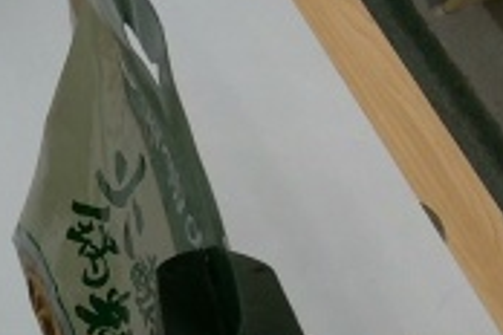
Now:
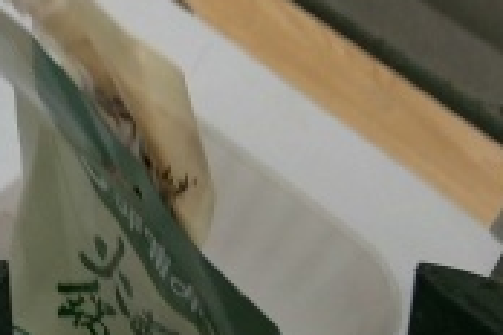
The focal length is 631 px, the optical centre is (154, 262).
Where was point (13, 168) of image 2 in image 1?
out of view
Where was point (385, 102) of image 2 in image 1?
out of view
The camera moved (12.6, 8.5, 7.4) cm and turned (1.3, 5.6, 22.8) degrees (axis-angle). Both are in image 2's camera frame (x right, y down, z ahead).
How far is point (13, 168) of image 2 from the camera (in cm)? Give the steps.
Match in image 1: out of view, so can't triangulate
Depth by eye ≈ 31.2 cm
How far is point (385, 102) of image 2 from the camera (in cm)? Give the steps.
Match in image 1: out of view, so can't triangulate
Depth by eye ≈ 41.3 cm
